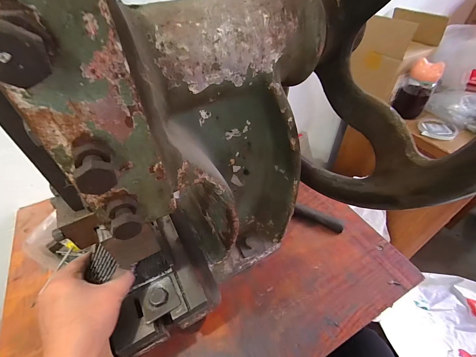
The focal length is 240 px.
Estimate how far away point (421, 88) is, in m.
0.621
